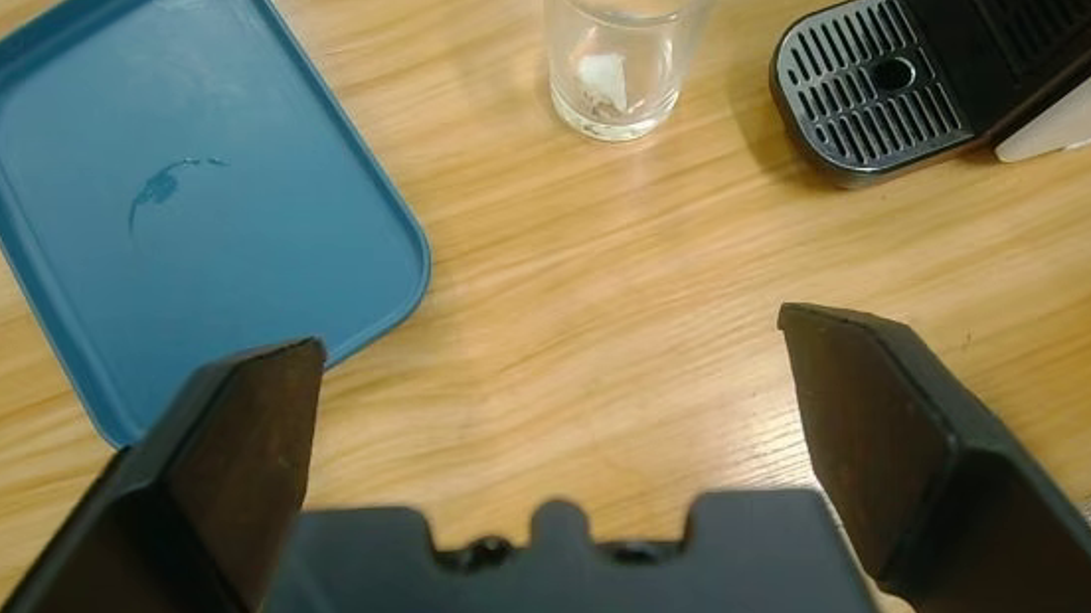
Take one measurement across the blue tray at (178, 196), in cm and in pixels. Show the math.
Physical size ≈ 17.3 cm
Opposite edges: (23, 291), (335, 100)
Size in the image = sqrt((335 - 23)^2 + (291 - 100)^2) = 366 px
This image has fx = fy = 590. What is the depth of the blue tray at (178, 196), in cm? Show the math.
Distance = focal length * physical size / size in the image = 590 * 17.3 / 366 = 27.9 cm
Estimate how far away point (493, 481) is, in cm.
26.8
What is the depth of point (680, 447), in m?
0.270
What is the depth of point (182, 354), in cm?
27.5
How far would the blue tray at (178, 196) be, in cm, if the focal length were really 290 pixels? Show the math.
Distance = focal length * physical size / size in the image = 290 * 17.3 / 366 = 13.7 cm
